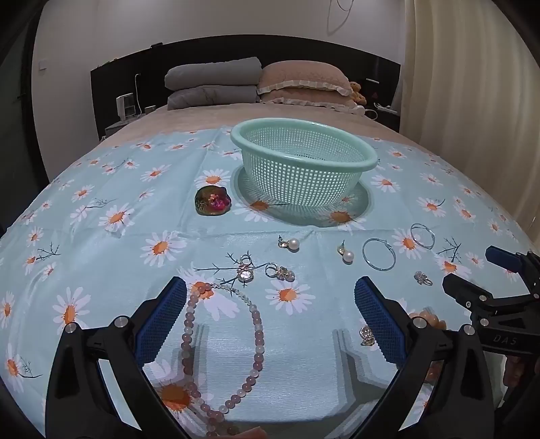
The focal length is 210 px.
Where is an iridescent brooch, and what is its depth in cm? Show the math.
Location: (213, 199)
Edge pixels: (194, 200), (231, 200)
Size in the image = 231 - 194 = 37 px
True size ≈ 4.5 cm
Depth = focal length * true size / size in the image = 210 * 4.5 / 37 = 25.5 cm
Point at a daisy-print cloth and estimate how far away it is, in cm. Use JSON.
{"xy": [101, 189], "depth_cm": 29.0}
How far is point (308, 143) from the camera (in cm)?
36.5
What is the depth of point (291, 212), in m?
0.257
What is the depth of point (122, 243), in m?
0.195
